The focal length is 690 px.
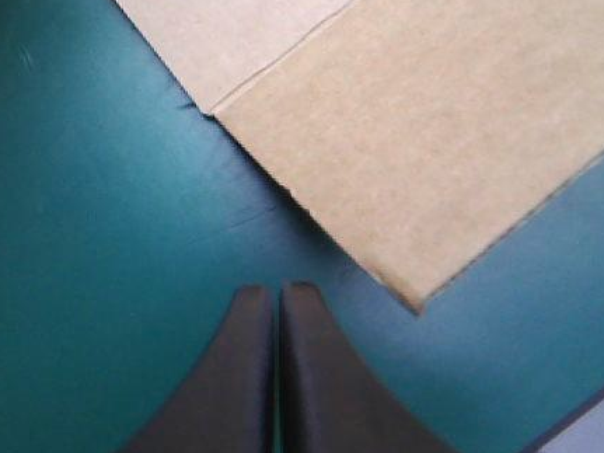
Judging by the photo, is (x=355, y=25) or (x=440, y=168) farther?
(x=355, y=25)

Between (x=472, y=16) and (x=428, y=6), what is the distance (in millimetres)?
17

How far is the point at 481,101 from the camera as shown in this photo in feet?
0.48

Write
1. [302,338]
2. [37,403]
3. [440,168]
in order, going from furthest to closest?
[37,403]
[440,168]
[302,338]

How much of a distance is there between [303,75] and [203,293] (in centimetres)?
6.7

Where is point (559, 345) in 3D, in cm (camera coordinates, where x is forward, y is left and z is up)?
(19.9, -7.0, -3.2)

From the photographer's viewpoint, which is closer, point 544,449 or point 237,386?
point 237,386

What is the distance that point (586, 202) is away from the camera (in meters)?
0.20

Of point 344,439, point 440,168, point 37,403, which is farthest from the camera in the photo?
point 37,403

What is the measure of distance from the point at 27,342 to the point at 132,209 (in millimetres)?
46

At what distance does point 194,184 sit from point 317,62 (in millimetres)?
49

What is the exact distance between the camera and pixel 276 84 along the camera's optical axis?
19.3 cm

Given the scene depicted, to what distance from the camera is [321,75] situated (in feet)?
0.61

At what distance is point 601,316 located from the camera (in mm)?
200

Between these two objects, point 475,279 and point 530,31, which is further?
point 475,279

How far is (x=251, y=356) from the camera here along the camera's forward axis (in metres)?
0.09

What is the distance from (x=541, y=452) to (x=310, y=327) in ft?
0.42

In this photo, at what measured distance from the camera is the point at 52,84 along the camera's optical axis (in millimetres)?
196

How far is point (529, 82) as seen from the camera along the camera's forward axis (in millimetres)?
143

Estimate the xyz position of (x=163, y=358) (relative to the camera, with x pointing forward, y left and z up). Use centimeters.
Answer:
(19.5, 3.8, -3.6)

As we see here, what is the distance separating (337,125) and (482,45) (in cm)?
3.8

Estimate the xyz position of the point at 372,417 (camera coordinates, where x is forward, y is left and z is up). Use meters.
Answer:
(0.080, -0.008, -0.021)

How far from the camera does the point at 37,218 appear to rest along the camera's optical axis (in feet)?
0.64
